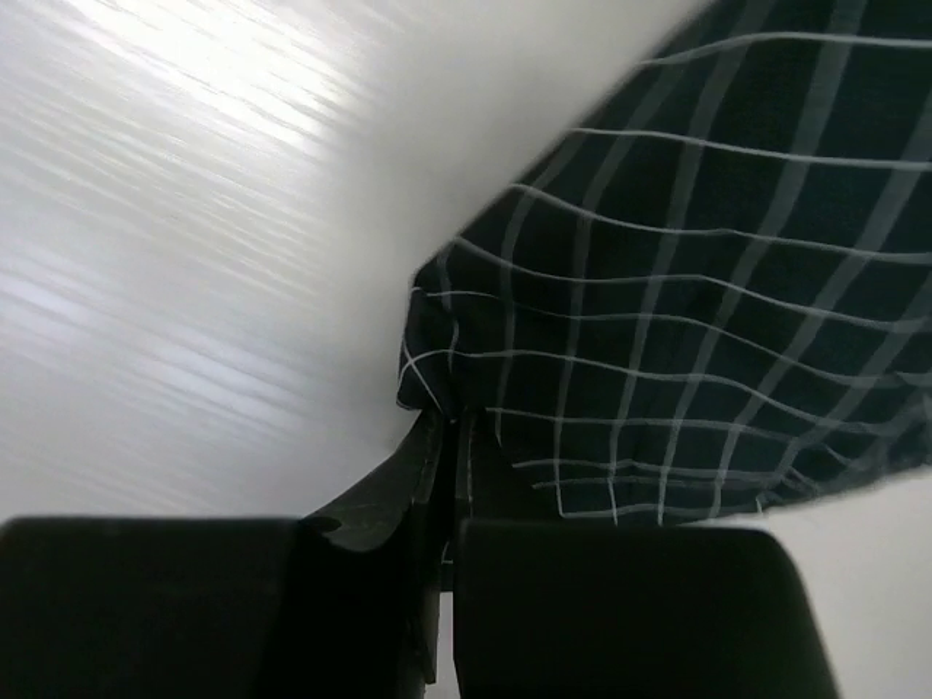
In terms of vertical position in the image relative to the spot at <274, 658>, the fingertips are further up.
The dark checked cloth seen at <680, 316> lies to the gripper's right.
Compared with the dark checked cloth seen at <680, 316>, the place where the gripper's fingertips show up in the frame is lower.
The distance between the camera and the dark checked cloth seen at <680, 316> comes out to 0.145 meters.
